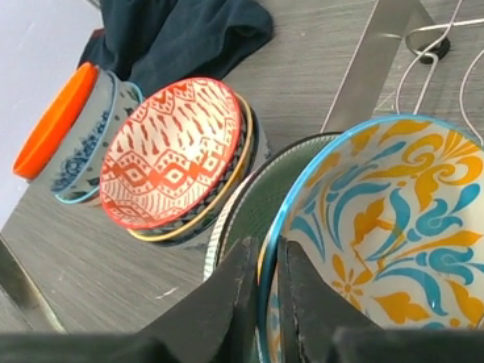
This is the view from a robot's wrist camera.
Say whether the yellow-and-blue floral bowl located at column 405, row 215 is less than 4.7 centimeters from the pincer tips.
No

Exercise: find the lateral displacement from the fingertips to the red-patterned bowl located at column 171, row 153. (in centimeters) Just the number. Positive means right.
-7.7

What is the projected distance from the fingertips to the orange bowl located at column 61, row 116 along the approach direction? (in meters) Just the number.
0.211

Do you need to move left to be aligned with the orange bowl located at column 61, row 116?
Yes

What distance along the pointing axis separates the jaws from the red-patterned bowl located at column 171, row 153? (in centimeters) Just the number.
19.5

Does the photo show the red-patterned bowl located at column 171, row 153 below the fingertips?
No

